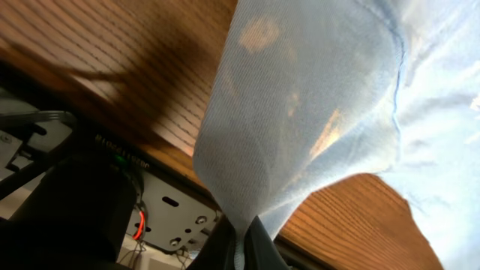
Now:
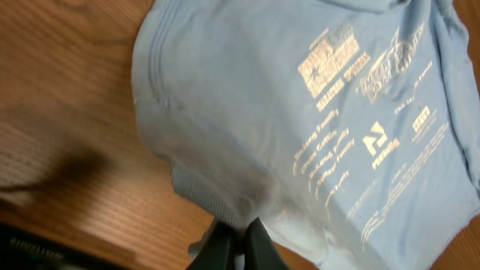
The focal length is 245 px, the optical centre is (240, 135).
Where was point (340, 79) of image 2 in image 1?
out of view
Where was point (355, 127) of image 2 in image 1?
out of view
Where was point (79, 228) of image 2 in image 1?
[164, 137]
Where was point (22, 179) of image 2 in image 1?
[104, 64]
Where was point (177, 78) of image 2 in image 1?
out of view
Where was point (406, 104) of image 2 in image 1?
out of view
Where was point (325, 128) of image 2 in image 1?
out of view
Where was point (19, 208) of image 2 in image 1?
[102, 100]
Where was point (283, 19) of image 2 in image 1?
out of view
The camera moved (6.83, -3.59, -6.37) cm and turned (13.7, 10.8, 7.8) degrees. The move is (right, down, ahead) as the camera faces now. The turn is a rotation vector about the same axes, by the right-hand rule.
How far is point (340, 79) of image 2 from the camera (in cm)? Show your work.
Same point in image 1: out of view, so can't triangulate
Estimated depth: about 31.3 cm
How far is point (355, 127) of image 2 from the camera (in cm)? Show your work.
Same point in image 1: out of view, so can't triangulate
Estimated depth: about 34.3 cm
